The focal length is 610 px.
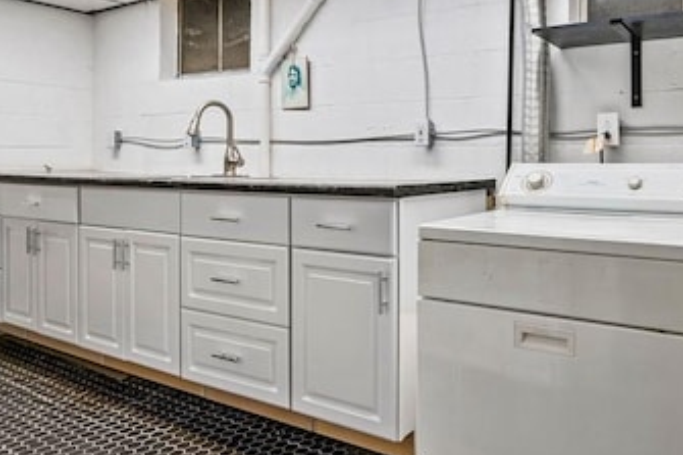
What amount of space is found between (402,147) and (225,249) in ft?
2.71

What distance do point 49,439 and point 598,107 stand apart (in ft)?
7.36

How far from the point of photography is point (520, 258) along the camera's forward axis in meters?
1.34

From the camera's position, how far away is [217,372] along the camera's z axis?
7.96 ft

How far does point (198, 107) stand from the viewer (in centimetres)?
350

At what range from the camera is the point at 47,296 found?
3199mm

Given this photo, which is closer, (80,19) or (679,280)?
(679,280)

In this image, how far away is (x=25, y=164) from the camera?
3955mm

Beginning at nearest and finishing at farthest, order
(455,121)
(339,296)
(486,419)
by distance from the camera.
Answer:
(486,419)
(339,296)
(455,121)

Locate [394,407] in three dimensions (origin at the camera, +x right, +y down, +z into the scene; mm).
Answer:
(174, 533, 1903)

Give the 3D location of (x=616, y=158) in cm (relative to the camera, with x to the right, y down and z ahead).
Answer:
(96, -24, 198)

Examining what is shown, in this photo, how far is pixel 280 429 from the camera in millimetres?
2384

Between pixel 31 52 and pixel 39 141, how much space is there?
52 centimetres

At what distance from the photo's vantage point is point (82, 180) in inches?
115

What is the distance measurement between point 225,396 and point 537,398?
1497 mm

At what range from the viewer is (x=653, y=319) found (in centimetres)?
116

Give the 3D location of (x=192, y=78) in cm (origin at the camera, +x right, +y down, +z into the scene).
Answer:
(-79, -84, 353)

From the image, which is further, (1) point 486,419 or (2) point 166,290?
(2) point 166,290

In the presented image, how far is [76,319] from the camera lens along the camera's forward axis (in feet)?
9.98

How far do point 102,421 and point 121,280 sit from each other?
21.6 inches

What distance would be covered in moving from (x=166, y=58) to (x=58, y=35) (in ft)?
2.57

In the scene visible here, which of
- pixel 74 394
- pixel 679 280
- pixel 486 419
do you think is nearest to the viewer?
pixel 679 280
